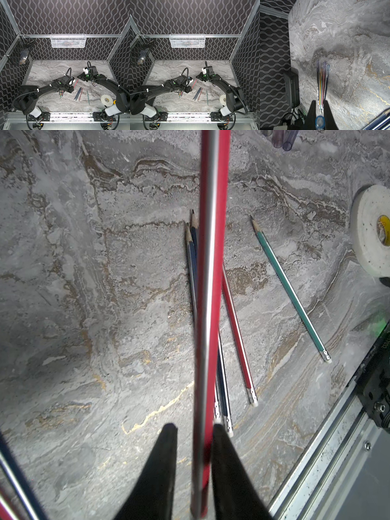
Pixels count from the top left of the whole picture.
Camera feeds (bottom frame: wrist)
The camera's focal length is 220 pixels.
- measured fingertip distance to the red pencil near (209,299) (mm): 62
